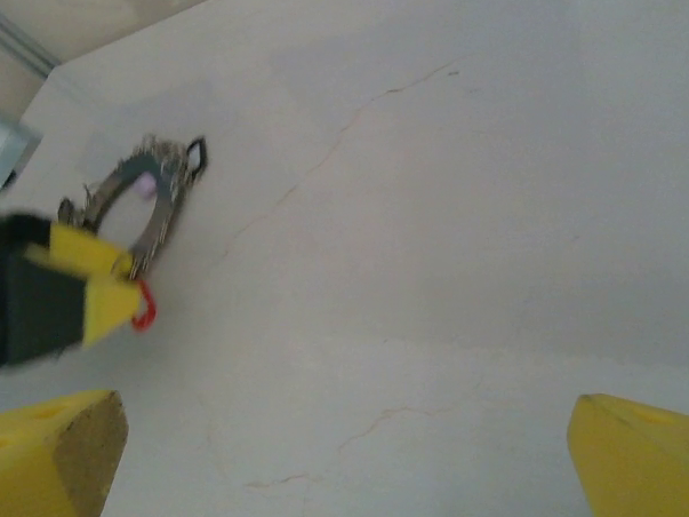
depth of point (333, 309)
[1] 0.507 m
[2] 0.248 m
2
Estimate the true distance between point (619, 192) and point (333, 309).
[1] 0.250 m
[2] 0.415 m
[3] 0.688 m
[4] 0.151 m
4
Report the depth value at point (294, 450).
[1] 0.441 m
[2] 0.111 m
[3] 0.222 m
[4] 0.880 m
3
What is the direct line distance between point (409, 381) and point (419, 33)?
[1] 0.404 m
[2] 0.151 m
[3] 0.247 m
[4] 0.663 m
3
